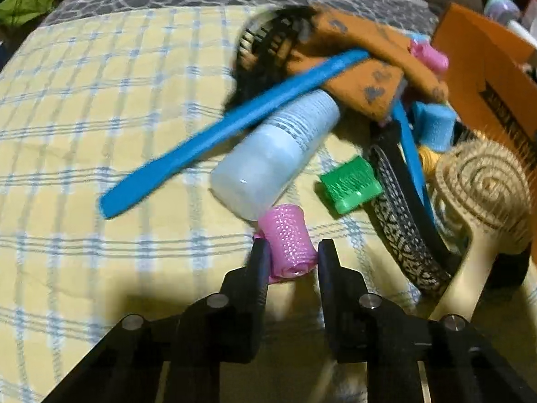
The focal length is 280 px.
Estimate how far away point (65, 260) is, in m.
0.108
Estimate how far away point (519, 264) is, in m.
0.123
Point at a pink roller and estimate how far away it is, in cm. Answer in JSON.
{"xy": [288, 240], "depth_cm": 12.5}
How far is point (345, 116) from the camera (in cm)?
20.6
